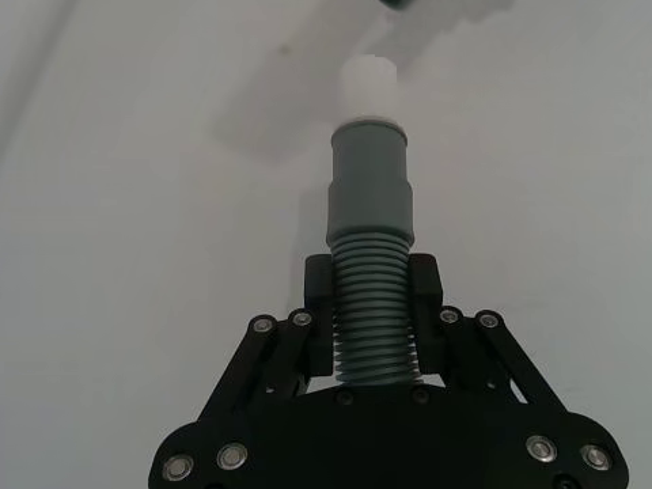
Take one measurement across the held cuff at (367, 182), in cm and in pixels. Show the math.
Real span ≈ 2.4 cm
Opposite edges: (330, 183), (407, 181)
Span in the image = sqrt((407 - 330)^2 + (183 - 181)^2) = 77 px
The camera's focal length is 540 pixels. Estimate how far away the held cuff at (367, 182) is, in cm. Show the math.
Distance from the camera = focal length * real span / span in the image = 540 * 2.4 / 77 = 16.8 cm
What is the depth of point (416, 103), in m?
0.219
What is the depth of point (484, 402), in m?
0.106
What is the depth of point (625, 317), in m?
0.177
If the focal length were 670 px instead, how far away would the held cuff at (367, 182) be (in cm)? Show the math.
Distance from the camera = focal length * real span / span in the image = 670 * 2.4 / 77 = 20.9 cm
